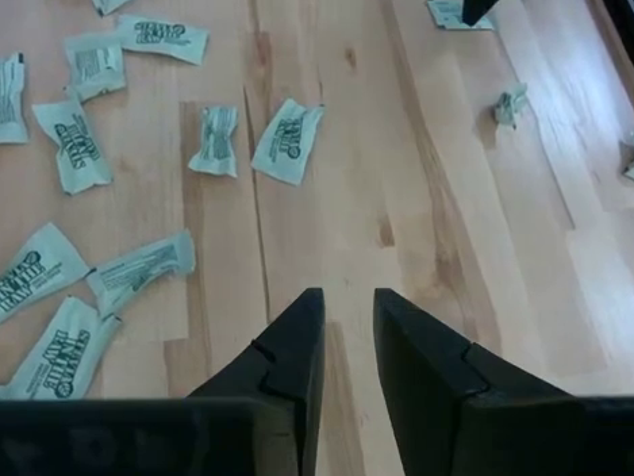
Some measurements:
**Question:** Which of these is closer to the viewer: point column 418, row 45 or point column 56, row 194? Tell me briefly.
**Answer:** The closer one is point column 56, row 194.

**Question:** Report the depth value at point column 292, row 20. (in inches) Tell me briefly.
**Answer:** Close to 13.2 inches.

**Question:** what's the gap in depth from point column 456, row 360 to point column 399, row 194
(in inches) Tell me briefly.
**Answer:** Estimated 9.1 inches.

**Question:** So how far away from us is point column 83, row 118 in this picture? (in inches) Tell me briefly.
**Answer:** Close to 10.5 inches.

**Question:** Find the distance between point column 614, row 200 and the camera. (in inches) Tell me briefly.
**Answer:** It's roughly 13.3 inches from the lens.

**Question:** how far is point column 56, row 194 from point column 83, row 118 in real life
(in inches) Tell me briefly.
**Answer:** 2.0 inches

